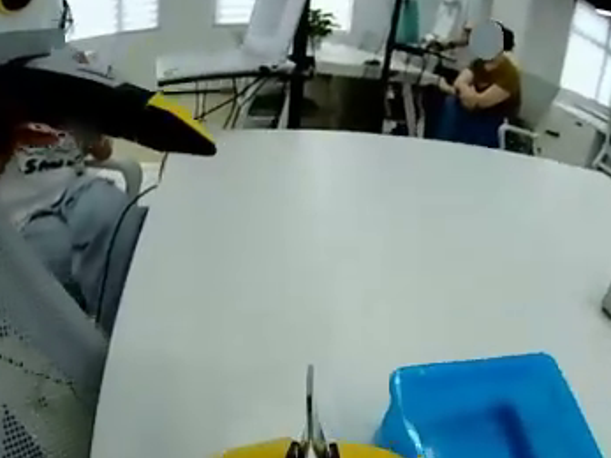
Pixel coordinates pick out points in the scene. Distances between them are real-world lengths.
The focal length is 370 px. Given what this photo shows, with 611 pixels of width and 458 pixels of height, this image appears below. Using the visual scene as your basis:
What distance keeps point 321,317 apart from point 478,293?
0.531 ft

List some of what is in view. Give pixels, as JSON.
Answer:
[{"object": "tweezers", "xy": [310, 416]}]

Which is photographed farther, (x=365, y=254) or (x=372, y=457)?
(x=365, y=254)

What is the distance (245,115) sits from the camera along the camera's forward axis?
6.739 ft

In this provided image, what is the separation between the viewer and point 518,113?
178.7cm

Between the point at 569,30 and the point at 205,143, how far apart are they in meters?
4.369

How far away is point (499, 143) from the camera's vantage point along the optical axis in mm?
1756

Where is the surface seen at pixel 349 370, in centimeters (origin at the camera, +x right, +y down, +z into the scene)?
(3.1, 9.9, 24.4)

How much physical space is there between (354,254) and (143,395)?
0.234m

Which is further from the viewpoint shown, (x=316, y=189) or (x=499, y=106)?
(x=499, y=106)

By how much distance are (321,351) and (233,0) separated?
422.6 centimetres

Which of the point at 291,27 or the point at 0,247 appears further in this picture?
the point at 291,27

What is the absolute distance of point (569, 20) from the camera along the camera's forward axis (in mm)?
2705

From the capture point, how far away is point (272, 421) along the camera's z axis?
0.205 m

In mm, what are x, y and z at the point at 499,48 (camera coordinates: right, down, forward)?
(979, -948, 1558)

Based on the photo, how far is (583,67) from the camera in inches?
149.98

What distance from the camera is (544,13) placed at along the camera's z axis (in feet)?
8.741

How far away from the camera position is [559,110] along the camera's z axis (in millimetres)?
2639
